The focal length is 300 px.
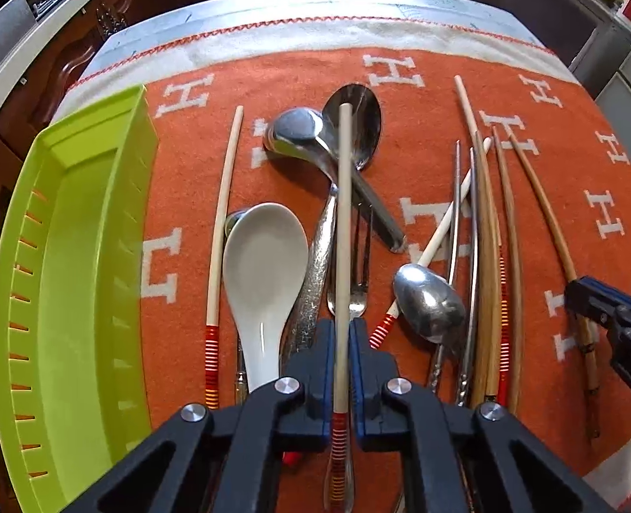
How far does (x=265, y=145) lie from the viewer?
0.184 meters

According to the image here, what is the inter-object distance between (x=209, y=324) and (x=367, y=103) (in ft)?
0.511

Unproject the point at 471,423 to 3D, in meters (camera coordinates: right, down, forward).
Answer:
(0.043, 0.047, 0.066)

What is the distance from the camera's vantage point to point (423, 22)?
0.247 m

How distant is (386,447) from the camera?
6.8 cm

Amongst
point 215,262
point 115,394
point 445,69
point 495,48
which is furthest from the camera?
point 495,48

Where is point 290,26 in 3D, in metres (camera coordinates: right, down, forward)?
(-0.029, -0.233, 0.240)

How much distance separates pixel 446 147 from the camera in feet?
0.596

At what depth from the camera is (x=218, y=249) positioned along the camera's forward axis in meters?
0.156

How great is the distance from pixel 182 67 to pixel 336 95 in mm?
168

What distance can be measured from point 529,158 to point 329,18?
0.794 feet

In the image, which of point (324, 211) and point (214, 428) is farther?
point (324, 211)

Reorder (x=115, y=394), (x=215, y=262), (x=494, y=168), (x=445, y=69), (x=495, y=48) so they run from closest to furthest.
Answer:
(x=115, y=394) → (x=215, y=262) → (x=494, y=168) → (x=445, y=69) → (x=495, y=48)

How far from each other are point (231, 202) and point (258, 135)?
0.052 m

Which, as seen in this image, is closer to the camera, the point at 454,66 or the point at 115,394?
the point at 115,394

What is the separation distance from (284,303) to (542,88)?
1.107 ft

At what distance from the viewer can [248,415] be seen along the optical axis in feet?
0.231

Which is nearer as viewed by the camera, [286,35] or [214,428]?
[214,428]

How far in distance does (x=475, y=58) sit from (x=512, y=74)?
0.043m

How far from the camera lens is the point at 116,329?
12.0cm

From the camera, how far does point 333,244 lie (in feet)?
0.515

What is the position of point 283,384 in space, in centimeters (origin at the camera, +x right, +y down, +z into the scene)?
(-1.0, 3.8, 8.3)

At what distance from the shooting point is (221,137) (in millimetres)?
188
